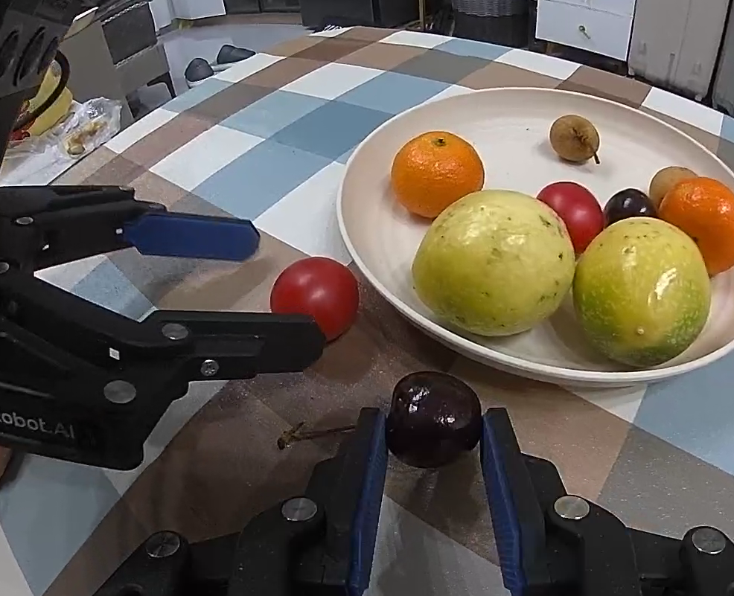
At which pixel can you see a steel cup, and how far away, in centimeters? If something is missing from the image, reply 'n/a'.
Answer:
n/a
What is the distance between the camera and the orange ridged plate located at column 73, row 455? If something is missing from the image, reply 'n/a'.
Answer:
n/a
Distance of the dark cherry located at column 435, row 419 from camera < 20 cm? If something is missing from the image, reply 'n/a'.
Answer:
yes
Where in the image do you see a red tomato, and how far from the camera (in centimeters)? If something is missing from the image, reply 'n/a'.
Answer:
column 316, row 294, 17.1 cm
